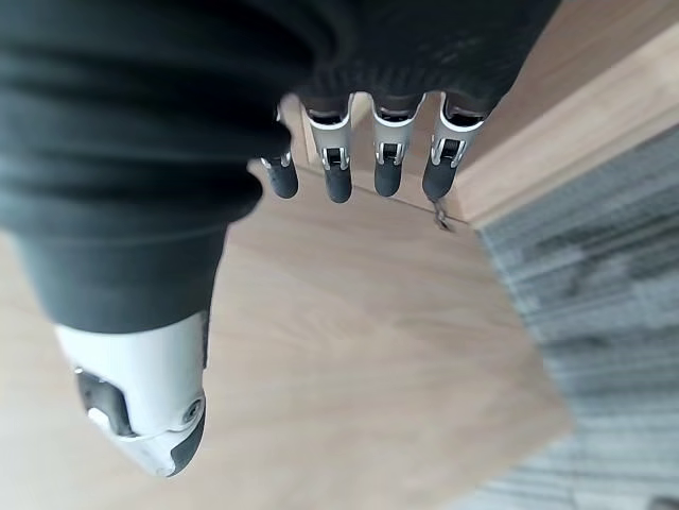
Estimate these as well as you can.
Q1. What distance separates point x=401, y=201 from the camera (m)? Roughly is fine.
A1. 0.60 m

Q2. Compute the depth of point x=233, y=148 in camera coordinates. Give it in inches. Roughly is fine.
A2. 2 in

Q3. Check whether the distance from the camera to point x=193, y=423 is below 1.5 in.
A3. no

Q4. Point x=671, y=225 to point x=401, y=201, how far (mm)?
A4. 404 mm

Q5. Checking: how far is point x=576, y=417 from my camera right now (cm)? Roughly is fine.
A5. 58 cm

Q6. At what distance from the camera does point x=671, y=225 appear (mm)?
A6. 505 mm

